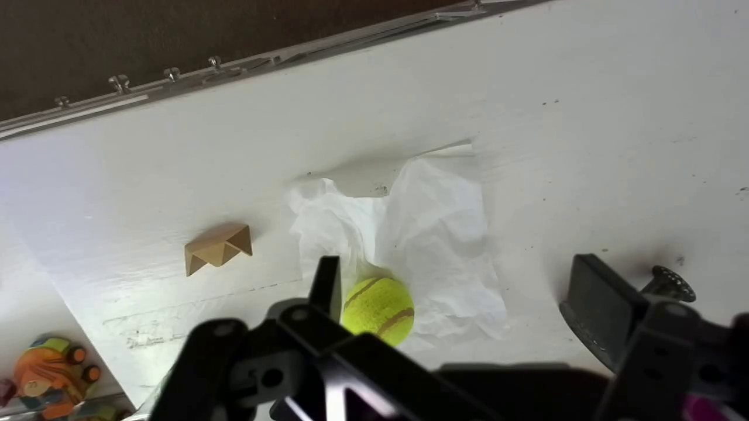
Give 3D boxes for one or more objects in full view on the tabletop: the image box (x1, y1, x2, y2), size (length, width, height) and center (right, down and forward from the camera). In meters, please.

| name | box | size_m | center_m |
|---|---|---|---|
| brown folded paper | [185, 225, 252, 277] | [0.061, 0.023, 0.022] | [-0.138, 0.032, 0.377] |

